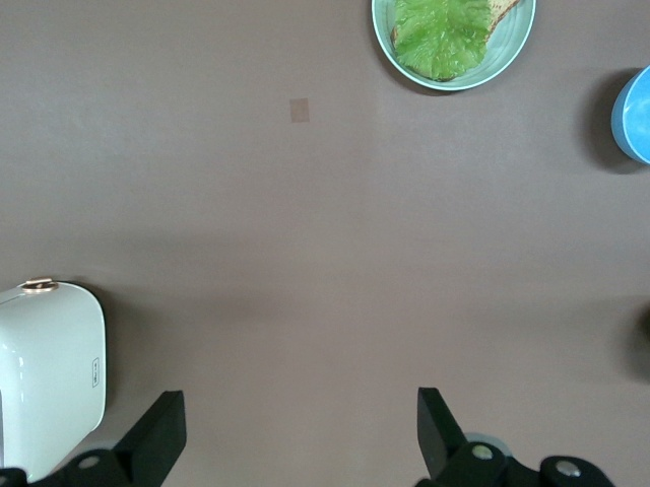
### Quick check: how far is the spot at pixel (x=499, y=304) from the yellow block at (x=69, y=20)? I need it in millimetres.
not in the image

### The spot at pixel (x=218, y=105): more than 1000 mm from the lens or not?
no

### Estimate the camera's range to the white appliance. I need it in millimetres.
460 mm

